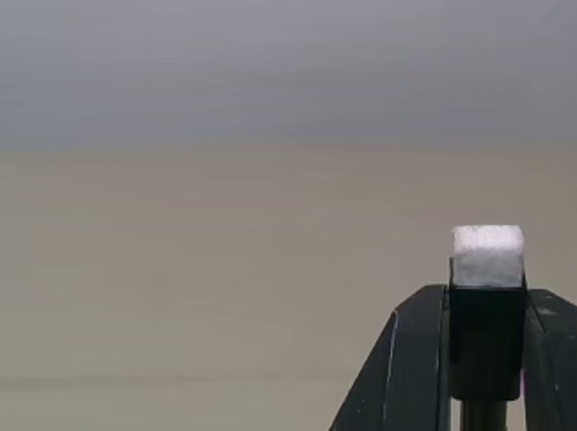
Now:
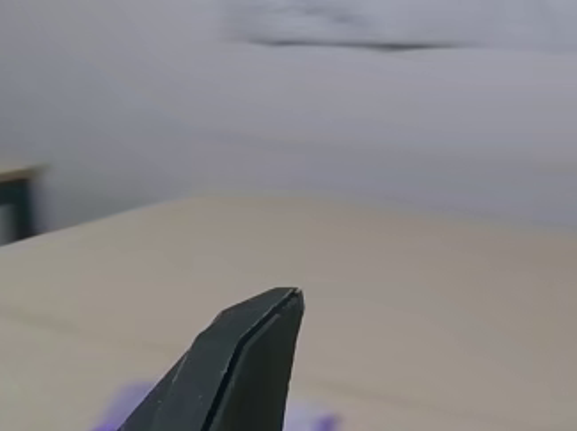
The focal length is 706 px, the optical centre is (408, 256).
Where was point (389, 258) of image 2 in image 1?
[57, 208]
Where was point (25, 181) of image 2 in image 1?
out of view
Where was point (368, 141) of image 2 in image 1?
[14, 70]
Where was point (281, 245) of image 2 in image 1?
out of view
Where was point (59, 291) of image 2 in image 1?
out of view
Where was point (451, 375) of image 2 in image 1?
[139, 334]
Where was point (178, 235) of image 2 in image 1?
out of view
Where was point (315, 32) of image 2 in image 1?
out of view
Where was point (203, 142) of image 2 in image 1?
out of view
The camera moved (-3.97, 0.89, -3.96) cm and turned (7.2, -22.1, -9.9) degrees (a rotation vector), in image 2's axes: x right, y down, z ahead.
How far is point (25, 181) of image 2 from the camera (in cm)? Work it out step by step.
Match in image 1: out of view, so can't triangulate
Depth ≈ 148.0 cm
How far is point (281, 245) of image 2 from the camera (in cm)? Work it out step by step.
Match in image 1: out of view, so can't triangulate
Depth ≈ 97.7 cm
